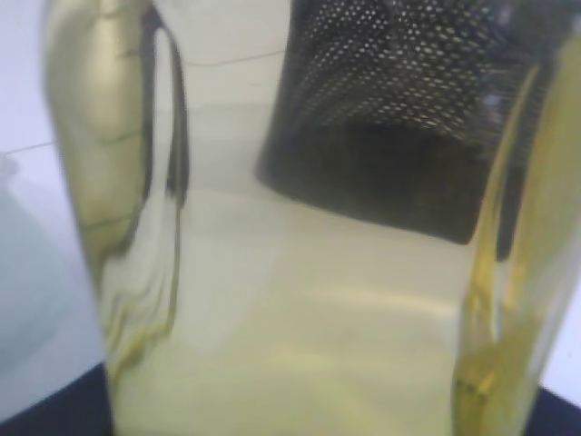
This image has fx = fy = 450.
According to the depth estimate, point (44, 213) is 226 mm from the camera.
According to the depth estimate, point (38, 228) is 216 mm from the camera.
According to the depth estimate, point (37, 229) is 215 mm from the camera.
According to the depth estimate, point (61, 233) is 214 mm from the camera.
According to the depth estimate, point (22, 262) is 197 mm from the camera.
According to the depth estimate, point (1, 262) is 196 mm from the camera.
